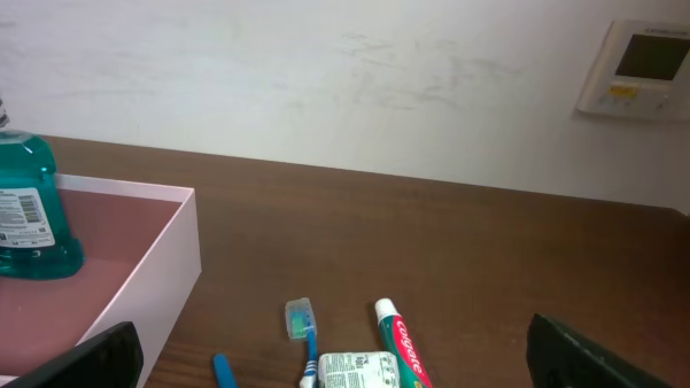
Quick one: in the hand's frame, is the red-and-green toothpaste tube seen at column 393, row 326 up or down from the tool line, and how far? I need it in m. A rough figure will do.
0.14 m down
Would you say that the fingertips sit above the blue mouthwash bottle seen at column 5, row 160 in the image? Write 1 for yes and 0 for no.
0
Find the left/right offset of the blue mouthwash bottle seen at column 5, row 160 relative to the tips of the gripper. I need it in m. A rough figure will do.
0.24 m left
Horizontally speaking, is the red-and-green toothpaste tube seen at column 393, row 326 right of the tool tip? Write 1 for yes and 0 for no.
1
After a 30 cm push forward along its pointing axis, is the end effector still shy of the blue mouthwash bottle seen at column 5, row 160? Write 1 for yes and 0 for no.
0
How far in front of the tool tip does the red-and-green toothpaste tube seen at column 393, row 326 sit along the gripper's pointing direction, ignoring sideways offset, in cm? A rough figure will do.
16 cm
